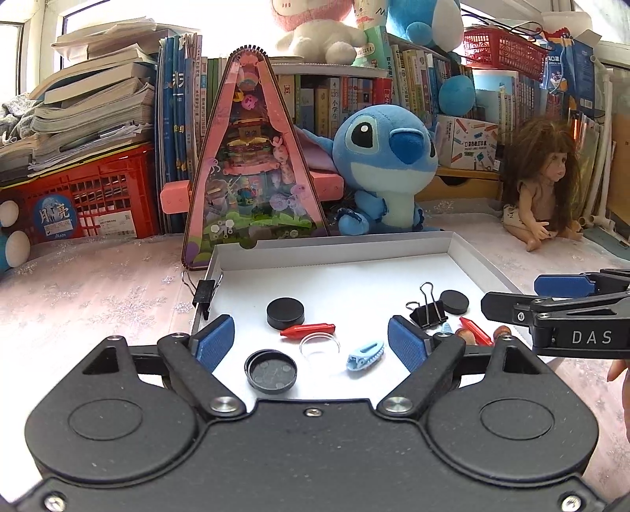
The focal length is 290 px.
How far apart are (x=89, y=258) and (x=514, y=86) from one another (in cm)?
81.8

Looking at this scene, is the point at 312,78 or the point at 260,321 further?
the point at 312,78

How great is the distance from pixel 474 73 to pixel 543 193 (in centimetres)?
32.5

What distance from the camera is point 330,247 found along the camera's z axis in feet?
1.115

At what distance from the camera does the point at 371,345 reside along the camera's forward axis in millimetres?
219

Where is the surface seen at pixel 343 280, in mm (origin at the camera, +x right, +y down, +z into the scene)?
(32, 35, 317)

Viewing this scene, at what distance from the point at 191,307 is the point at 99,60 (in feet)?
1.134

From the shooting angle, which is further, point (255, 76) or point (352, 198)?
point (352, 198)

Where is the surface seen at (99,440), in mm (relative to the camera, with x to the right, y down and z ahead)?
(-43, 39, 37)

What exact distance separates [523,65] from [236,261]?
2.339 feet

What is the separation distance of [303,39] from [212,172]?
0.290 m

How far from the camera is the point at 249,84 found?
260mm

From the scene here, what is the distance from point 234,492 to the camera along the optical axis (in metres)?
0.035

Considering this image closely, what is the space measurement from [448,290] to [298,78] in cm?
36.1

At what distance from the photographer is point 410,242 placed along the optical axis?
355 millimetres

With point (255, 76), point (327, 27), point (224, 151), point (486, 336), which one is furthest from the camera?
point (327, 27)

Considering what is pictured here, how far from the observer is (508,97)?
439mm

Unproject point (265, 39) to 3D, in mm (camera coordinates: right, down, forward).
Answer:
(-93, -404, 460)

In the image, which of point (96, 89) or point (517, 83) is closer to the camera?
point (96, 89)

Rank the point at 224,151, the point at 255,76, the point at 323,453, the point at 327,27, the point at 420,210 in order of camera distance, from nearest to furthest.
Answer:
1. the point at 323,453
2. the point at 255,76
3. the point at 224,151
4. the point at 420,210
5. the point at 327,27

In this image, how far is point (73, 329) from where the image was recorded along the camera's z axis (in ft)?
0.705

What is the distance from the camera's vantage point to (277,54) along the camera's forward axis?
43.3 cm

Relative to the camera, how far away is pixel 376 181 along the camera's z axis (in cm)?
34.8
